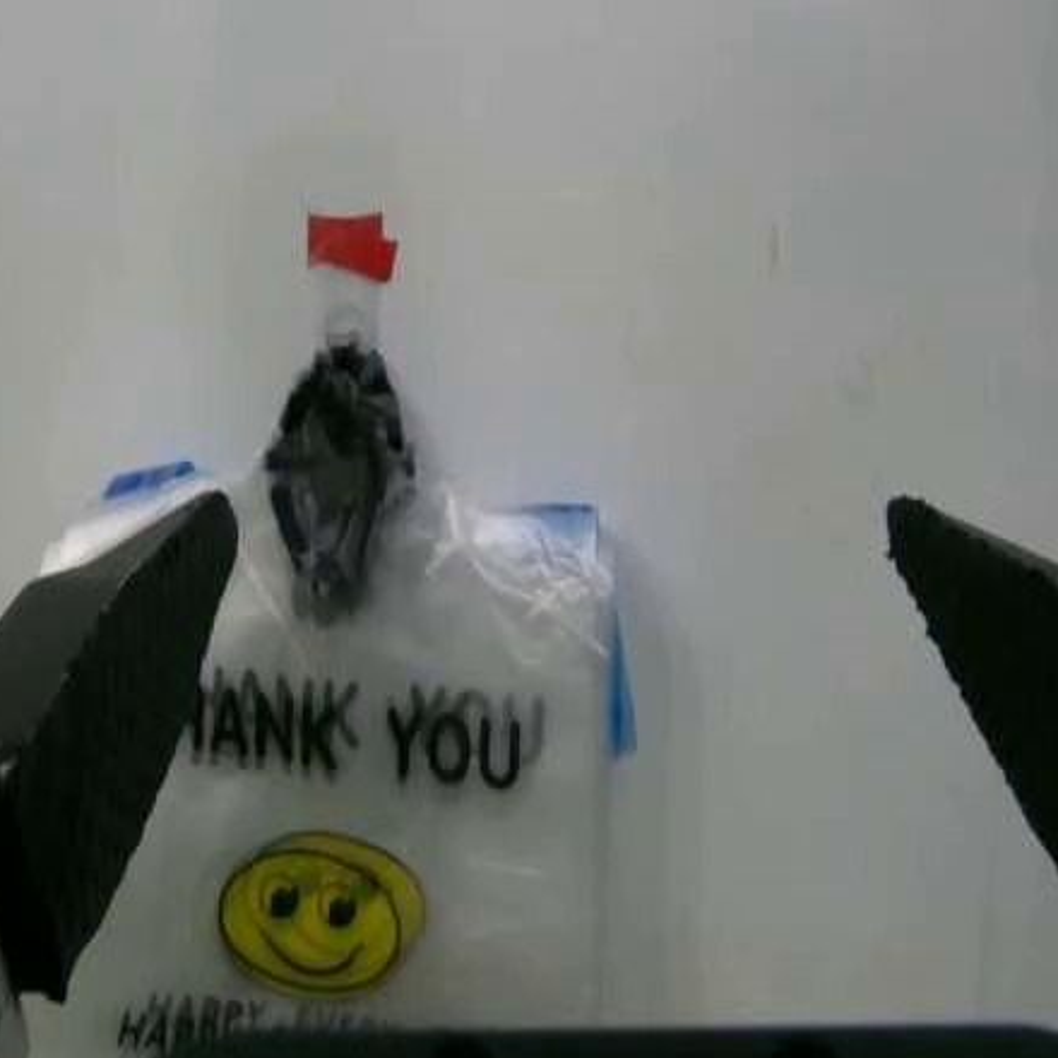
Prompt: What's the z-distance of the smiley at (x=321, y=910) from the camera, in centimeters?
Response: 45.2

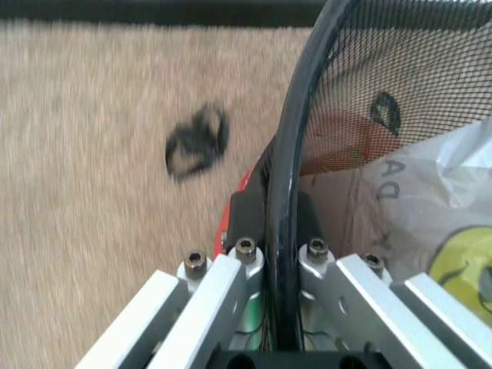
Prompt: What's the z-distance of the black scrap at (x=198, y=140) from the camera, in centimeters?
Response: 35.2

